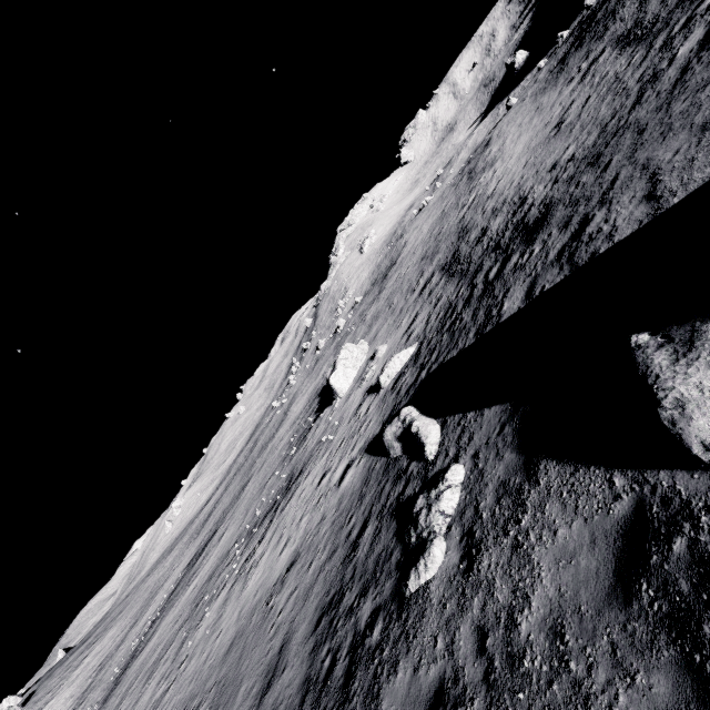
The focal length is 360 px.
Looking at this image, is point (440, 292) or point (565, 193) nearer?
point (565, 193)

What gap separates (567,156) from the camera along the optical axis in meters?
17.6

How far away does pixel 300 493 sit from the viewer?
2177 centimetres

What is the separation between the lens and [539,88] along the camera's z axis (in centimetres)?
4016

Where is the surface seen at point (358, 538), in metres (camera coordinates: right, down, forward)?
(0.13, 6.07, 11.73)

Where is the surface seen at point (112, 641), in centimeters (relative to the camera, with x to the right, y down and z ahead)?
(-3399, 4021, 4978)

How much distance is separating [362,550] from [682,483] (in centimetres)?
887

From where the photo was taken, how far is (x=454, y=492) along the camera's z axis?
27.3 feet

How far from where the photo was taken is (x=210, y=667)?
1623 centimetres

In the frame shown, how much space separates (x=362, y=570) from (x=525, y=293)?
32.8 feet

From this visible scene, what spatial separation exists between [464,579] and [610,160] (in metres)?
14.3

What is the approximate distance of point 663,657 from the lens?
3588 millimetres

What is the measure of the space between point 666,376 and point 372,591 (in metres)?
8.11

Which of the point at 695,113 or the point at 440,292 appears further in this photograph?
the point at 440,292

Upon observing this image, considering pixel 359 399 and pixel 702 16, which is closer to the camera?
pixel 702 16

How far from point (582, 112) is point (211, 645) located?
116ft

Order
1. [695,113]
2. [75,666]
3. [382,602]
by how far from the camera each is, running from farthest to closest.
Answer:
[75,666], [695,113], [382,602]

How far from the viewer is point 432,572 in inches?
291

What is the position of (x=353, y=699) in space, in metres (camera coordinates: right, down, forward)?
(-0.03, 7.08, 7.30)

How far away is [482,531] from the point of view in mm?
6879

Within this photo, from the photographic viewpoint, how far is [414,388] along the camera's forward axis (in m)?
16.0

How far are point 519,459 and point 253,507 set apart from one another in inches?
1164

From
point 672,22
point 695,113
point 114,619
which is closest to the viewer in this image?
point 695,113
